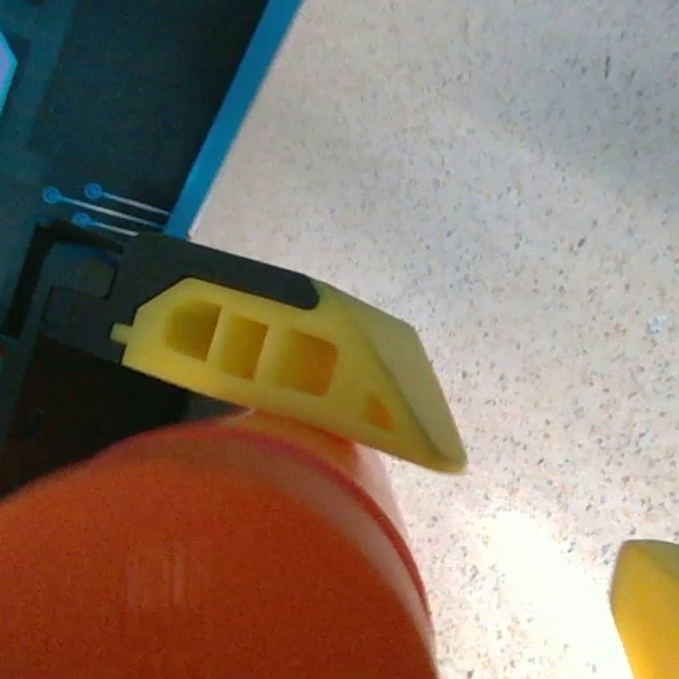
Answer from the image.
The gap between the jaw tips and the orange cap is about 5 centimetres.
